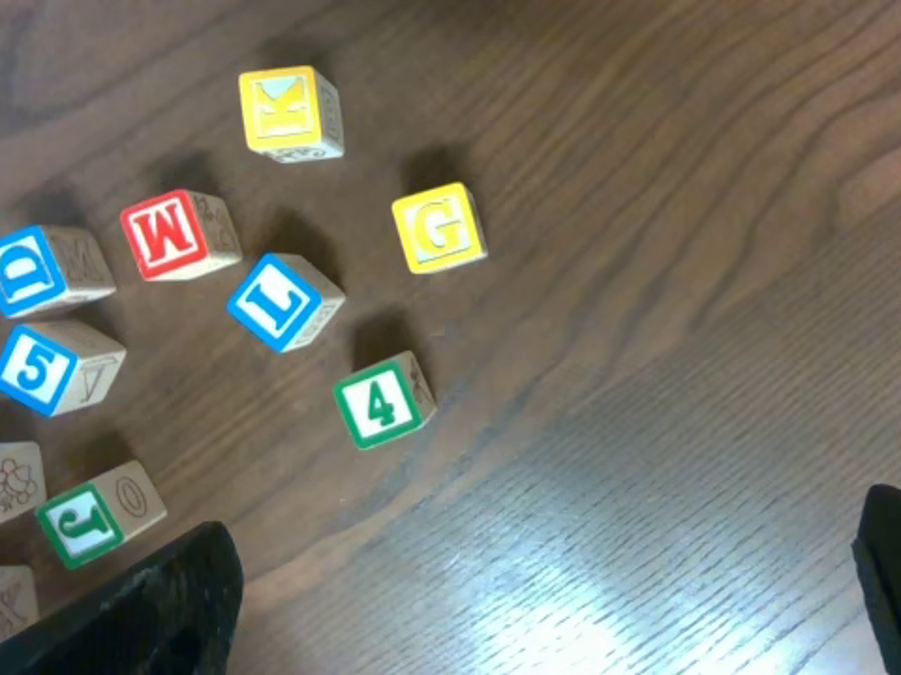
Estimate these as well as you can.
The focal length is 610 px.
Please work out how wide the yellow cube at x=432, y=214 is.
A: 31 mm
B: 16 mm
A
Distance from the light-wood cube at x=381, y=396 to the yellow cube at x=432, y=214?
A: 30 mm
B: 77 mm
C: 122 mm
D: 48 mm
B
